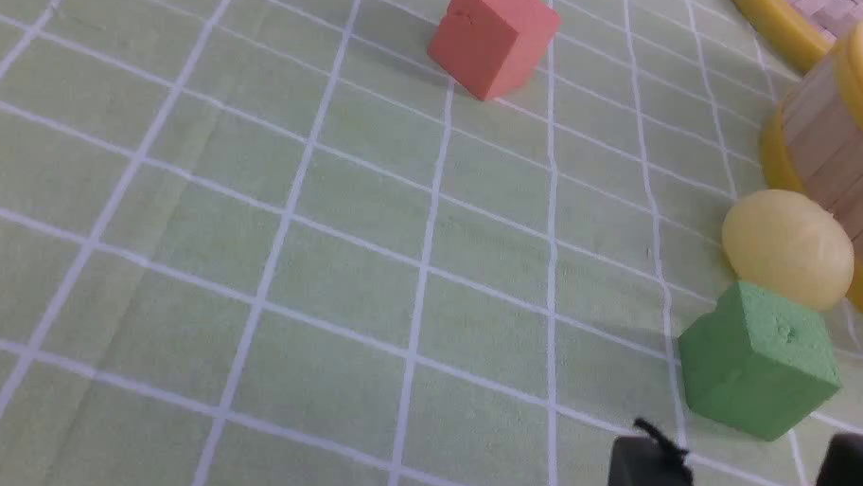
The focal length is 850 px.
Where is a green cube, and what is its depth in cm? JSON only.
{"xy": [758, 359], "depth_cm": 26.7}
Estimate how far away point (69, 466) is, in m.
0.19
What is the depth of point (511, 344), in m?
0.27
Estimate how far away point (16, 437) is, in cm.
18.8
